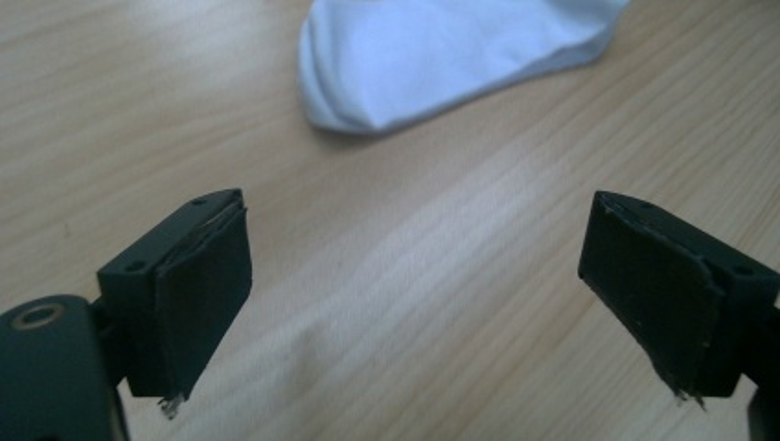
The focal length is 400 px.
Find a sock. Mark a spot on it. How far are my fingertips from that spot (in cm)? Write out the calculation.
Where the fingertips would meet: at (407, 203), depth ≈ 10.8 cm
Sock: at (401, 57), depth ≈ 20.6 cm
Ahead = object depth − fingertip depth = 20.6 − 10.8 = 9.8 cm
Right of the fingertips ≈ 0.1 cm
Down from the fingertips ≈ -8.0 cm
Total distance = √(ahead² + right² + down²) = √(9.8² + 0.1² + (-8.0)²) = 12.7 cm
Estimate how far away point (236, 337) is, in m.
0.15
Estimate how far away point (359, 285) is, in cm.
15.9
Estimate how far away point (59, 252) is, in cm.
15.8
